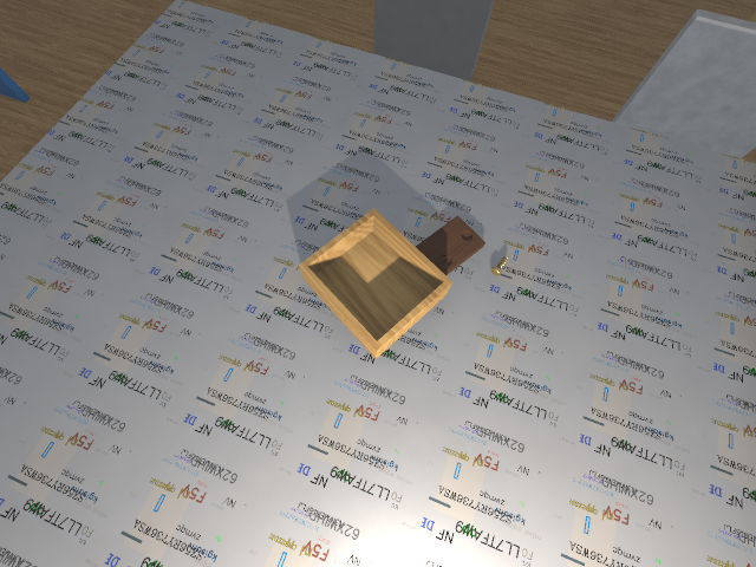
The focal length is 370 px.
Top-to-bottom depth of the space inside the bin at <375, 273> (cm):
4.3 cm
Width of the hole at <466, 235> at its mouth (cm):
1.7 cm
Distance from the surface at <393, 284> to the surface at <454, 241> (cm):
11.4 cm
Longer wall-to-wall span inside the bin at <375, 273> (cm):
13.9 cm
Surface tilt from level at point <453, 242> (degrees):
0 deg
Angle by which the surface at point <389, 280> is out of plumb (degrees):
90 deg
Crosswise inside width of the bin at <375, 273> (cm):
12.0 cm
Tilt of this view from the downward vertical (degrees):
23 deg
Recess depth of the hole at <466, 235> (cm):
0.3 cm
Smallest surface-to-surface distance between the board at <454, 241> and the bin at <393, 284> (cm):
1.2 cm
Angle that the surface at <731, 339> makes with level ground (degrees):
0 deg
